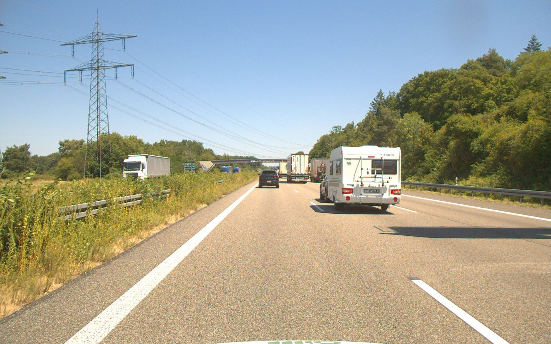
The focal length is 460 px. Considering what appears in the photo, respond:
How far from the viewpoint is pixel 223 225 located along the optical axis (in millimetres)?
13270

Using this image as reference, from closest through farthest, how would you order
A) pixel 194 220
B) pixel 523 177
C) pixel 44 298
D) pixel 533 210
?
pixel 44 298 < pixel 194 220 < pixel 533 210 < pixel 523 177

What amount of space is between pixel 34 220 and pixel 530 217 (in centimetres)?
1600

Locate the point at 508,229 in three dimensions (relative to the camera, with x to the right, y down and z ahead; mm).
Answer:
(6410, 1602, 12973)

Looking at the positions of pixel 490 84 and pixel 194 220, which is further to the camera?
pixel 490 84

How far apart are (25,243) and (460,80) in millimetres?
66674

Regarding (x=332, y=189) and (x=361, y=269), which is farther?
(x=332, y=189)

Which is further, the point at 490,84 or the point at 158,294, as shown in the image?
the point at 490,84

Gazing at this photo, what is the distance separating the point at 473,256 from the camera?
851 cm

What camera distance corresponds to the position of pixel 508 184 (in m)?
31.5

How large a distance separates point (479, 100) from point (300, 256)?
58573 mm

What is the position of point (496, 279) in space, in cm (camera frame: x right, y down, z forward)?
(315, 154, 676)

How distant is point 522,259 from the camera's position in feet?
27.3

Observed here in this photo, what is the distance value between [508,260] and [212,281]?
5.27m

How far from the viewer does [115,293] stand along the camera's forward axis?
581cm

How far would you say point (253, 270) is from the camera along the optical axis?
7201mm

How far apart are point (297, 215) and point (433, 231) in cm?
554

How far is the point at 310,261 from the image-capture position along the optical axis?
803 cm

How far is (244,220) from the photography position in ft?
48.5

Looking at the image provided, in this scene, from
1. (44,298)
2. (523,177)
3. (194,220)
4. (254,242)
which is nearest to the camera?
(44,298)

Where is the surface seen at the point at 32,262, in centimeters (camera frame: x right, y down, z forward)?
(-363, 130, 680)

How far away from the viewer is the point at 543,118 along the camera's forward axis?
2951cm

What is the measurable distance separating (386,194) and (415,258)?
8077 mm
